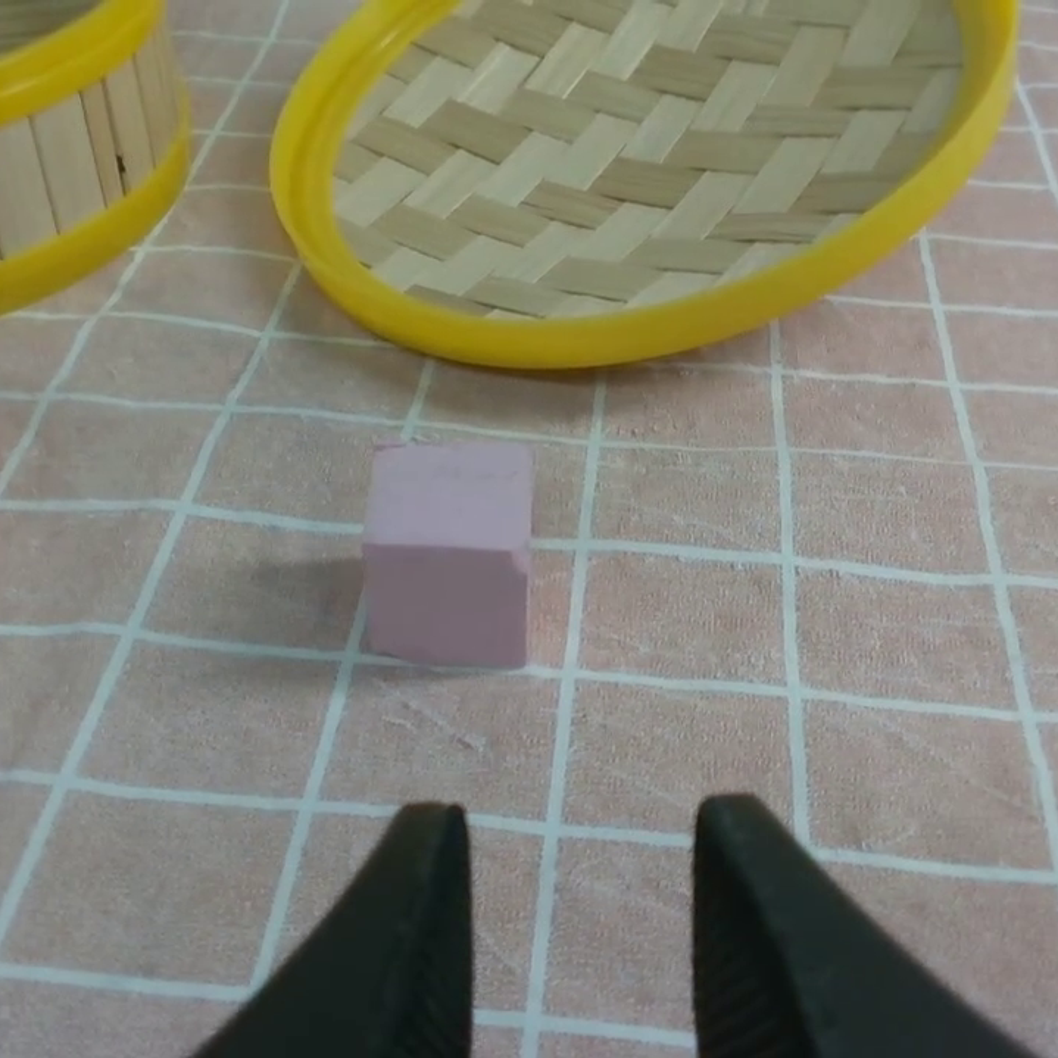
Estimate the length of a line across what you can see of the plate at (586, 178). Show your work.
Actual size ≈ 20.2 cm
Edges: (271, 185), (961, 185)
Apparent size = 961 - 271 = 690 px
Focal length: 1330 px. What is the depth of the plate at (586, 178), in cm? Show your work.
Depth = focal length * actual size / apparent size = 1330 * 20.2 / 690 = 38.9 cm
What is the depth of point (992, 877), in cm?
25.2
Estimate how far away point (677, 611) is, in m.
0.303
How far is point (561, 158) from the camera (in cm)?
42.2
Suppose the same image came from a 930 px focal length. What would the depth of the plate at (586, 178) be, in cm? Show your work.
Depth = focal length * actual size / apparent size = 930 * 20.2 / 690 = 27.2 cm
